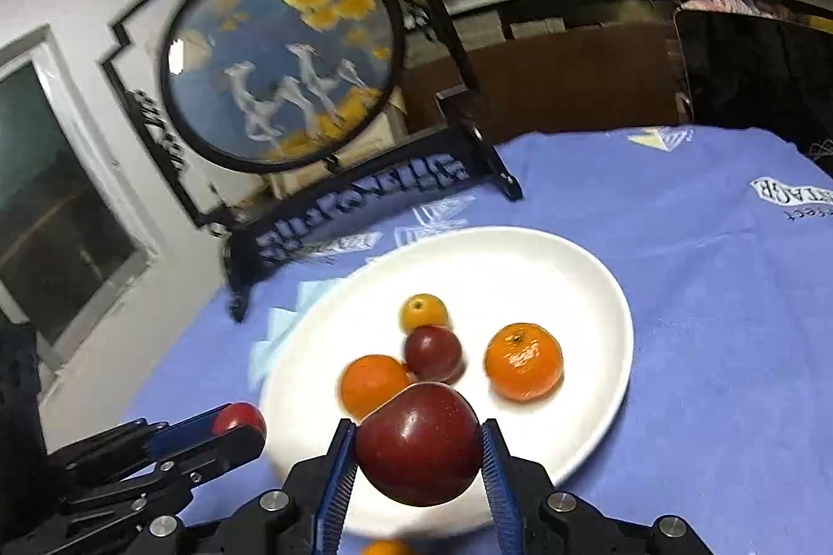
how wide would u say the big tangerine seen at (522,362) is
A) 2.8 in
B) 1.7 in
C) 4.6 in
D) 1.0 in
B)

